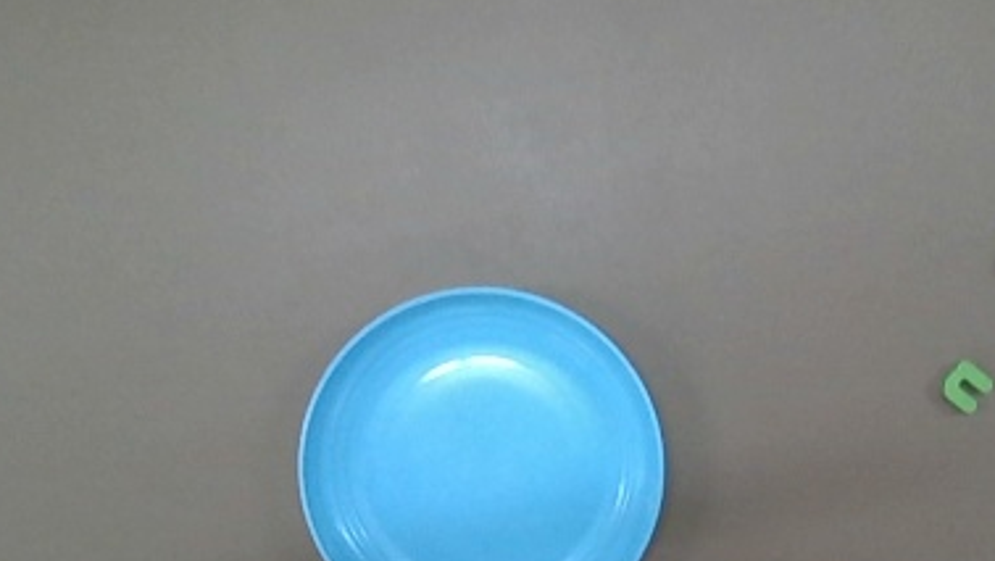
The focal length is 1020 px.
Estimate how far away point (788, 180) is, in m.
0.563
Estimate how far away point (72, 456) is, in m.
0.571
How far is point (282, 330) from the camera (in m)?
0.567
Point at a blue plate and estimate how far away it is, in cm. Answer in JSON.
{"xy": [483, 464], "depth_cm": 56.9}
